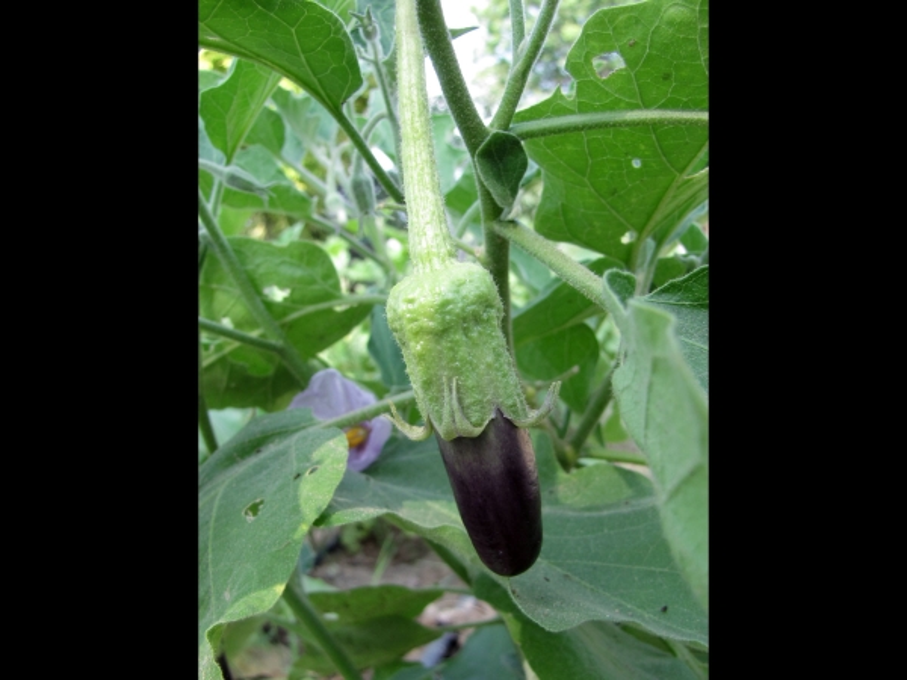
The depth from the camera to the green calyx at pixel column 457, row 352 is 31.3cm.
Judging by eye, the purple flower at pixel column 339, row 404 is 49.7cm from the camera.
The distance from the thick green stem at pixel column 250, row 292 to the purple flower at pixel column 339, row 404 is 5.7cm.
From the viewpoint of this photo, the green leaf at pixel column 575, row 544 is 41.4cm away.
